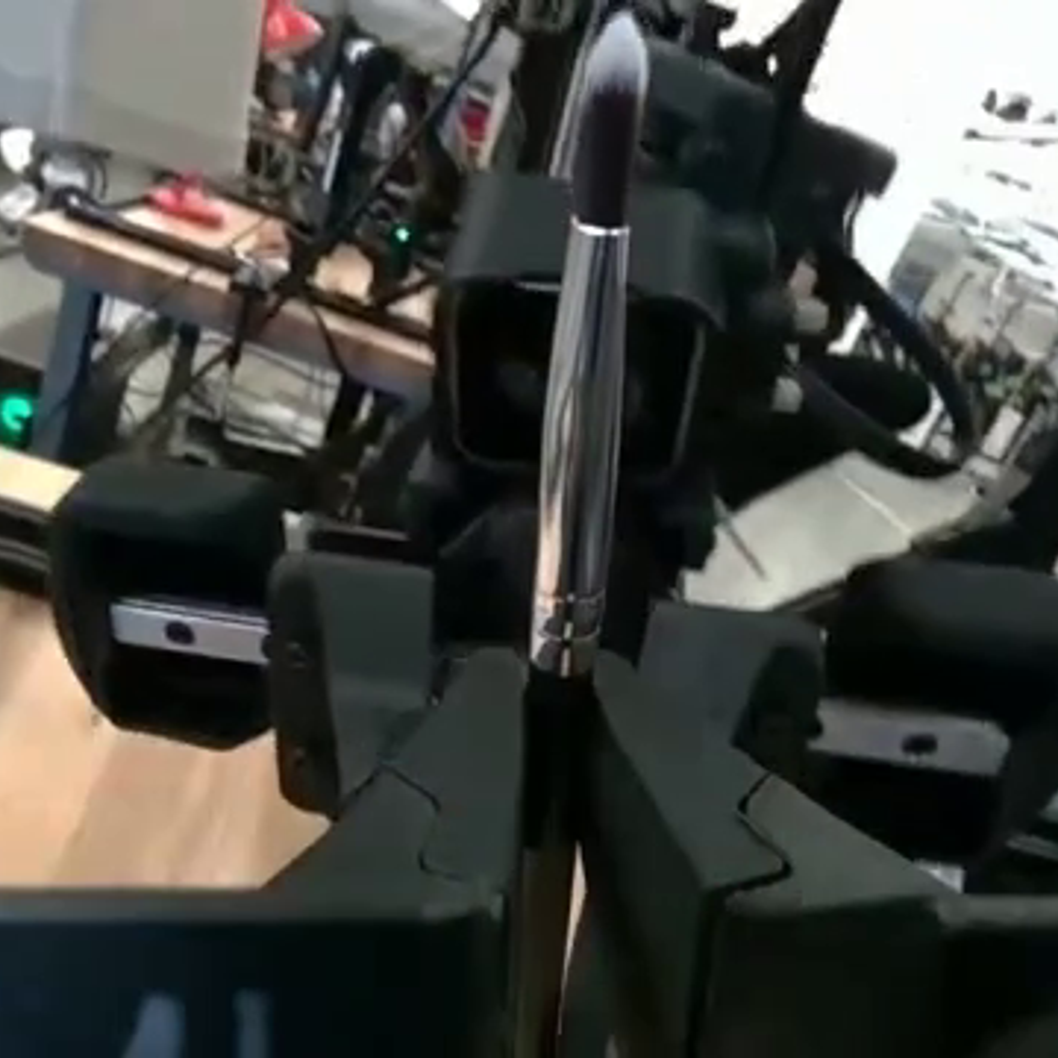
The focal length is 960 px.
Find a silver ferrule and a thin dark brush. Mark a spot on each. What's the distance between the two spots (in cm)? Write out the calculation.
Silver ferrule: pixel (580, 427), depth ≈ 9.3 cm
Thin dark brush: pixel (627, 63), depth ≈ 8.5 cm
Gap in the image plane ≈ 3.2 cm
Depth gap = 9.3 - 8.5 = 0.8 cm
Straight-line distance = sqrt(gap in the image plane^2 + depth gap^2) = sqrt(3.2^2 + 0.8^2) = 3.3 cm
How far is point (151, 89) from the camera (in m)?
0.32
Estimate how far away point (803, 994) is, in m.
0.05
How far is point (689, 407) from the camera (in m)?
0.17
